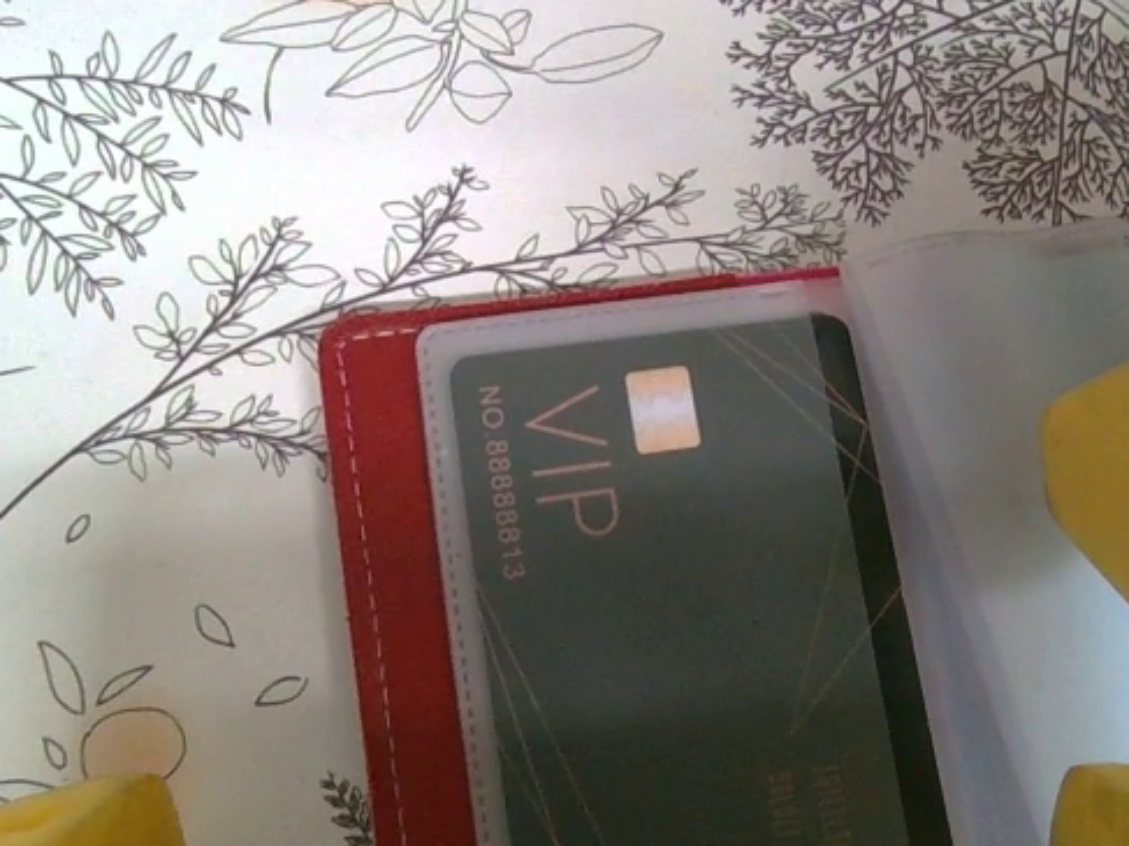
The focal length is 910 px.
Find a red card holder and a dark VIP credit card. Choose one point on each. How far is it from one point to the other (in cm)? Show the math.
Red card holder: pixel (372, 374), depth ≈ 11.8 cm
Dark VIP credit card: pixel (731, 835), depth ≈ 11.0 cm
Offset in the image plane ≈ 7.3 cm
Depth offset = 11.8 − 11.0 = 0.8 cm
Straight-line distance = √(offset in the image plane² + depth offset²) = √(7.3² + 0.8²) = 7.3 cm
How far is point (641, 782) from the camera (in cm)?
11.0
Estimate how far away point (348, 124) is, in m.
0.130
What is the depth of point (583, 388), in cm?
11.8
